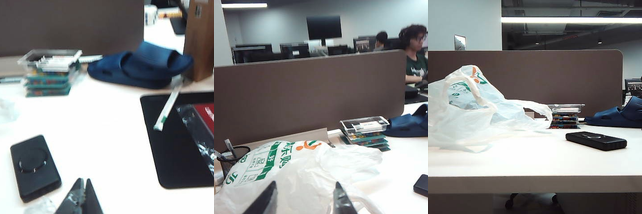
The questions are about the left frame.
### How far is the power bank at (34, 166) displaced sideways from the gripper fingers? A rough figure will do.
Left 12 centimeters.

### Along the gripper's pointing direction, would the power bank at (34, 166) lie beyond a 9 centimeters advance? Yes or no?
Yes.

